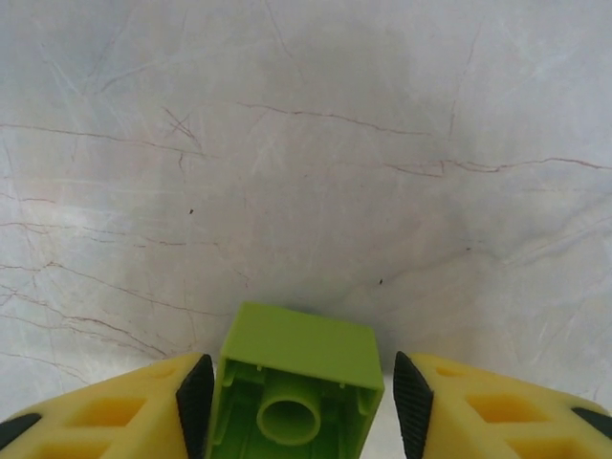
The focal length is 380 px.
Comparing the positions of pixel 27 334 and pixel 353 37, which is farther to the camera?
pixel 27 334

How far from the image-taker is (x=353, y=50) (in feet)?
0.236

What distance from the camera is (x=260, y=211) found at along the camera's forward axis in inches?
3.32

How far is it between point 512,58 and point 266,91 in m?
0.047

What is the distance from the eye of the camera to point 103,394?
0.069 m

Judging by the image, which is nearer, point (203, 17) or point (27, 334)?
point (203, 17)

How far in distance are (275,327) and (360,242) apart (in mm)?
27

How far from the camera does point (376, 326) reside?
0.092 meters

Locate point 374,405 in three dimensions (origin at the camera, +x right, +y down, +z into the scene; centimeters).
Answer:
(1.4, 3.3, 7.0)

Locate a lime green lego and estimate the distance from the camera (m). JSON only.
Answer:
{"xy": [296, 359], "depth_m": 0.071}

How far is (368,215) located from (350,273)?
0.015m

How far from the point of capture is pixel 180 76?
0.076 metres

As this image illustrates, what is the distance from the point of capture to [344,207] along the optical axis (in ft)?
0.271

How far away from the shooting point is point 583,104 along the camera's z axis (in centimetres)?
7.2

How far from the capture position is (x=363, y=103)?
75 millimetres

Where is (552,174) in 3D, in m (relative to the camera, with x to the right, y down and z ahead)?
(0.052, -0.012, 0.077)

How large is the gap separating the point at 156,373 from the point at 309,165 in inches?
2.12
